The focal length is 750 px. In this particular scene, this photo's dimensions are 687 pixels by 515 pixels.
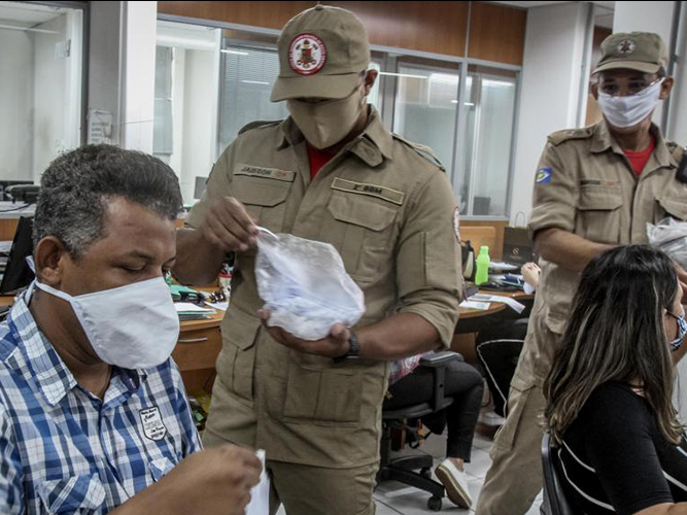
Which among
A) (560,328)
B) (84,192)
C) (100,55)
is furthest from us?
(100,55)

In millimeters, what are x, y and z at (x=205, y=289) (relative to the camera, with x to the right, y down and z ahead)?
(-767, 181, 4201)

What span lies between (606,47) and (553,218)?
22.9 inches

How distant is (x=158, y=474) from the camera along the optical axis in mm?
1247

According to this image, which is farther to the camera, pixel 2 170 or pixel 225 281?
pixel 2 170

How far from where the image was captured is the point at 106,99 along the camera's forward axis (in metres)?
5.29

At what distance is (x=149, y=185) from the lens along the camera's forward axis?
1.18 meters

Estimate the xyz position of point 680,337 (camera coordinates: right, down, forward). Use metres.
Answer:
(0.83, 0.20, 1.84)

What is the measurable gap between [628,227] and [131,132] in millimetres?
3715

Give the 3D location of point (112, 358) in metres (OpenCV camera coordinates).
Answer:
(-0.37, 0.16, 1.22)

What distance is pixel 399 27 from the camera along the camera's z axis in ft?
22.3

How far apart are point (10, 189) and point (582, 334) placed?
437 centimetres

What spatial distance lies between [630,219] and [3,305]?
2.76 metres

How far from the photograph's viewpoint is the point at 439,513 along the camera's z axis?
346 cm

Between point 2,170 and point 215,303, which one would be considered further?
point 2,170

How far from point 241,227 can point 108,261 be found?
43cm

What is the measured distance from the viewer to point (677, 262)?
7.45 feet

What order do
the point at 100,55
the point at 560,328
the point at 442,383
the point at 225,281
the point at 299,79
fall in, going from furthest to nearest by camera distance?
the point at 100,55, the point at 225,281, the point at 442,383, the point at 560,328, the point at 299,79

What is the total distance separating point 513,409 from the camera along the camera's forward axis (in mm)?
2383

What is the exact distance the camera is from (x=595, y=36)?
24.8ft

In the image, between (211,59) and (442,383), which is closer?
(442,383)

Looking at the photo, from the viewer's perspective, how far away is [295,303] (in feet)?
5.10

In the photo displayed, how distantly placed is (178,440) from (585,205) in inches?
63.5
